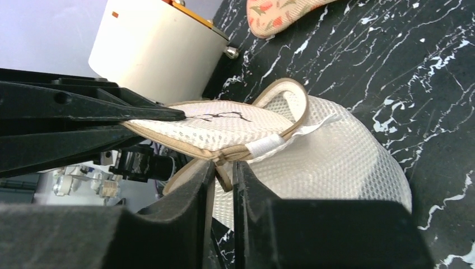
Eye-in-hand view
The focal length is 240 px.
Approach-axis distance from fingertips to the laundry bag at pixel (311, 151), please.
3.1 cm.
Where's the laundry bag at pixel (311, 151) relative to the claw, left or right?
Right.
